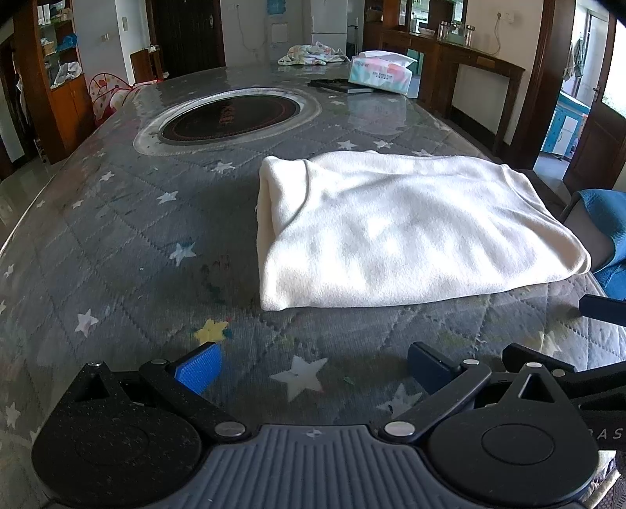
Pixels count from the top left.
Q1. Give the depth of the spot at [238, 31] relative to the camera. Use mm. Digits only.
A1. 2852

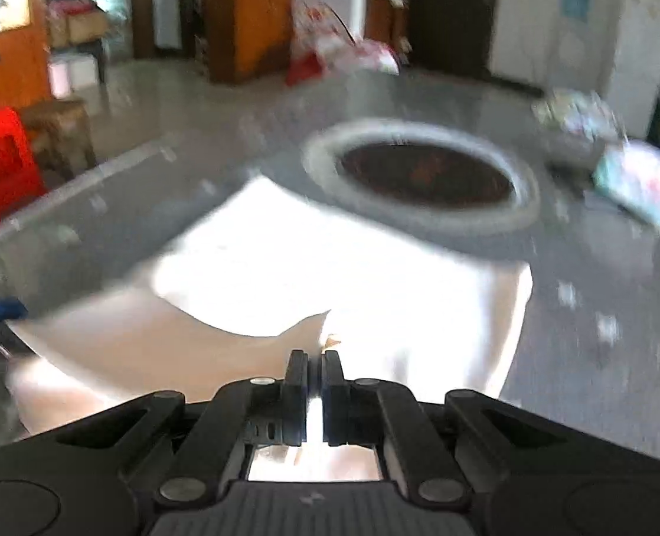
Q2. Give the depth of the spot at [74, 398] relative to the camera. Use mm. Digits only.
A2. 206

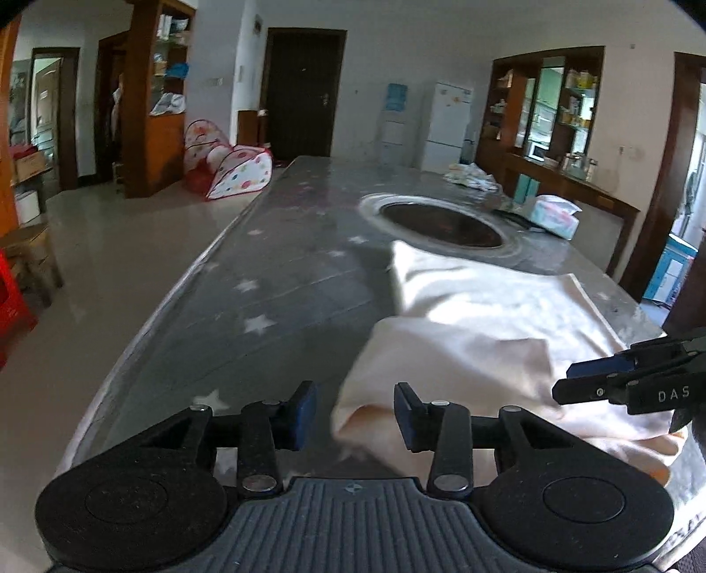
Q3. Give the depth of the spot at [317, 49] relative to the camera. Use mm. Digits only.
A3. 3281

